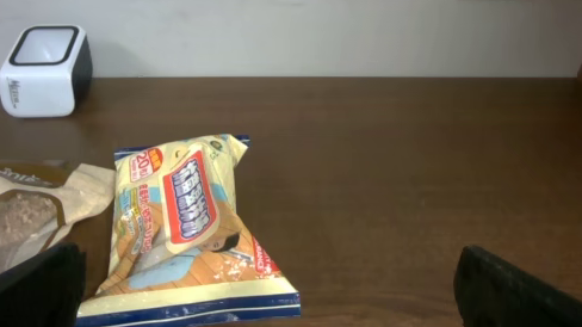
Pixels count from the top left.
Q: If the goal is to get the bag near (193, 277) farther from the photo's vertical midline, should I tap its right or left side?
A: right
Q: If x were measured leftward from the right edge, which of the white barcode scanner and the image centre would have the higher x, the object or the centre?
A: the object
